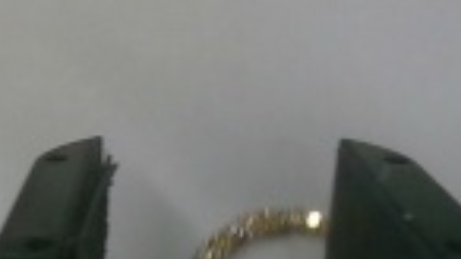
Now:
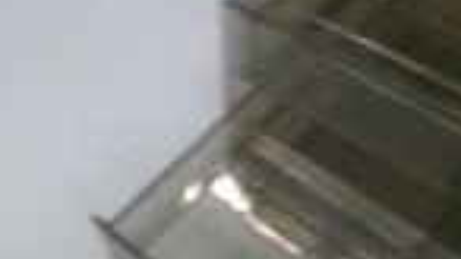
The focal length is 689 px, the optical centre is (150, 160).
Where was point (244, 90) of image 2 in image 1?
out of view
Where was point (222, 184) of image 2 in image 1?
out of view
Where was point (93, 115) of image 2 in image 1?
out of view
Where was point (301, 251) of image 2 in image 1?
out of view
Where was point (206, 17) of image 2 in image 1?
out of view
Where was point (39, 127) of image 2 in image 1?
out of view
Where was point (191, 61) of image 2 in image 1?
out of view
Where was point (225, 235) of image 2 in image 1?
out of view
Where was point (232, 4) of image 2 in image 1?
out of view
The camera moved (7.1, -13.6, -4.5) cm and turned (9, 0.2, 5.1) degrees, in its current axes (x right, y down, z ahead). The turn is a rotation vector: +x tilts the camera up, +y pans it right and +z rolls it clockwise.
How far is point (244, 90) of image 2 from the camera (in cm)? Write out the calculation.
Same point in image 1: out of view, so can't triangulate
Estimated depth ≈ 23.2 cm
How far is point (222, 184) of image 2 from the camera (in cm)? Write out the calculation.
Same point in image 1: out of view, so can't triangulate
Estimated depth ≈ 29.2 cm
